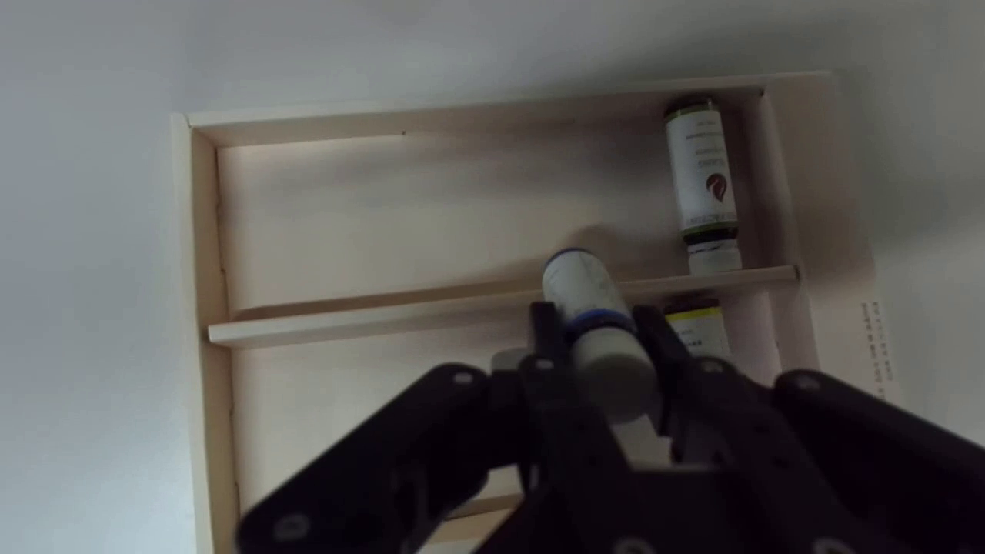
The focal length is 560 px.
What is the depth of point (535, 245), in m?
0.26
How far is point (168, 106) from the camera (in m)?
0.24
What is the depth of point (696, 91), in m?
0.25
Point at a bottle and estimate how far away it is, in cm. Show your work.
Pixel: (692, 118)
Edge pixels: (690, 98), (716, 271)
Size in pixels = √((716 − 690)² + (271 − 98)²) = 175 px
True size ≈ 7.7 cm
Distance = focal length × true size ÷ size in pixels = 560 × 7.7 ÷ 175 = 24.6 cm
